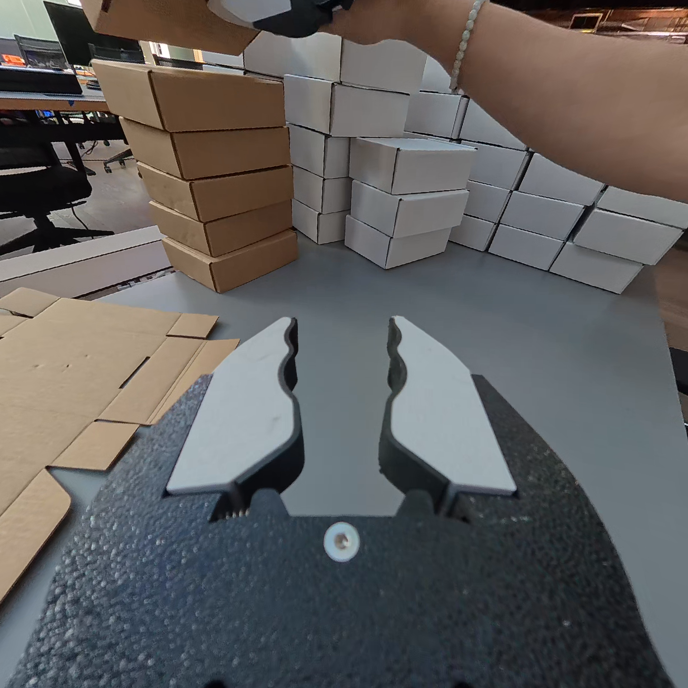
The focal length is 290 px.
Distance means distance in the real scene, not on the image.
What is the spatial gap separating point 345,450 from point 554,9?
7.542m

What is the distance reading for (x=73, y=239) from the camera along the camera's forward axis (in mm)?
1653

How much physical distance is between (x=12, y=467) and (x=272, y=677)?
0.272m

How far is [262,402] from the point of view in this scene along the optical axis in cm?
8.1

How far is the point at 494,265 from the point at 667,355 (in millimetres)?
255

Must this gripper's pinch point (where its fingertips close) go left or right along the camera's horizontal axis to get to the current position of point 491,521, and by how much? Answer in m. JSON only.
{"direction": "right", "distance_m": 0.029}

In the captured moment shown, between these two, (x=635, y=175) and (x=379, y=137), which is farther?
(x=379, y=137)

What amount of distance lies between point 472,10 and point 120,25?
0.303m

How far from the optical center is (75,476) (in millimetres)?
197

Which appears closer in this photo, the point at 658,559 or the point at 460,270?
the point at 658,559

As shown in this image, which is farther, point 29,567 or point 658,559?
point 658,559

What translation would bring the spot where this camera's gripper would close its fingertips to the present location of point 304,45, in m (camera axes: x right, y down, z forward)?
(-0.050, -0.368, 0.223)

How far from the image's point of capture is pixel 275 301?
37.3 centimetres

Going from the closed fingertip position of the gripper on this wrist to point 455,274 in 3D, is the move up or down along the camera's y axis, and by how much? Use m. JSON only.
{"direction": "up", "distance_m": 0.103}

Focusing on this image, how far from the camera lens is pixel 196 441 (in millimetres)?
70

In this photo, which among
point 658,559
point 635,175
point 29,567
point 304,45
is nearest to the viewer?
point 29,567

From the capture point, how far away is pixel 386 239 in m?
0.434

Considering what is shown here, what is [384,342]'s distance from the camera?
0.330 meters

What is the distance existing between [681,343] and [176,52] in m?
3.224

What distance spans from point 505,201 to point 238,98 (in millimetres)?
427

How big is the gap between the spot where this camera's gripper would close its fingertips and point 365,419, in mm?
132

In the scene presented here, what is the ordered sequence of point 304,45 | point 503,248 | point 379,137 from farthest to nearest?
point 503,248
point 379,137
point 304,45

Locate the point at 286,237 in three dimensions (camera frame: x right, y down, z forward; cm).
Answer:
(-8.6, -15.8, 42.8)

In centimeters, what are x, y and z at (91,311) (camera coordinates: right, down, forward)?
(-28.2, -3.7, 32.3)

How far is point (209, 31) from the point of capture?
0.931 feet

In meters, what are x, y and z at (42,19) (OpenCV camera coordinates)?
(-4.388, -4.717, 4.201)

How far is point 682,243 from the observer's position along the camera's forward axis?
2967 millimetres
